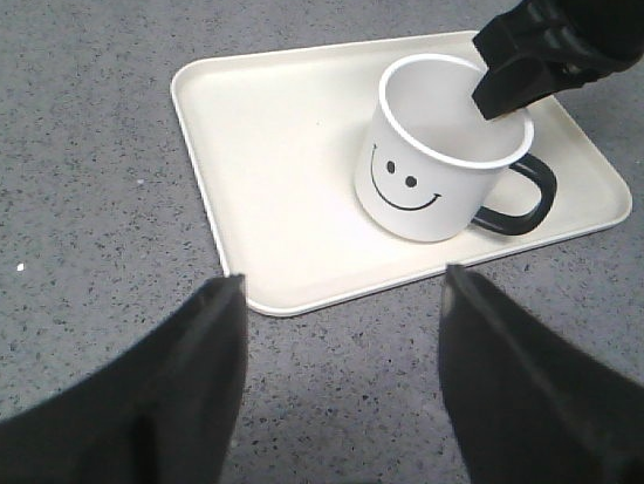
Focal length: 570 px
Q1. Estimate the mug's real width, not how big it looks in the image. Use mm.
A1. ~98 millimeters

